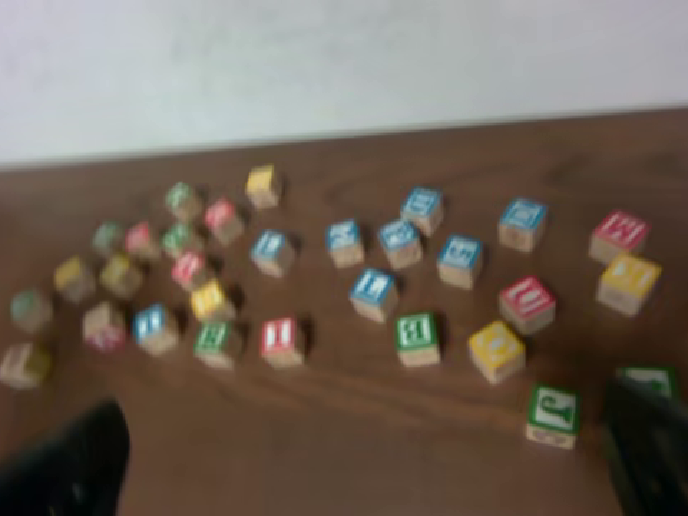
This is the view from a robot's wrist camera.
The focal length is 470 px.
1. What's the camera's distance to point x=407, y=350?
36.4 centimetres
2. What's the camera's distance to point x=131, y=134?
69.8 centimetres
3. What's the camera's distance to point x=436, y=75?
50.9 centimetres
